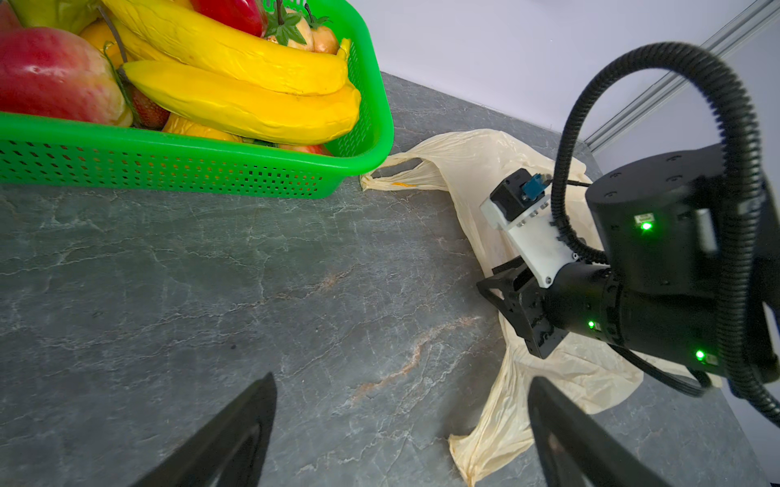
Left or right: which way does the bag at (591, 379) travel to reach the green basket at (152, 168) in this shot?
Left
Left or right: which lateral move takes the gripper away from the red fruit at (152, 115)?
Right
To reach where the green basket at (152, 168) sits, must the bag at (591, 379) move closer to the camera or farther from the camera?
Closer
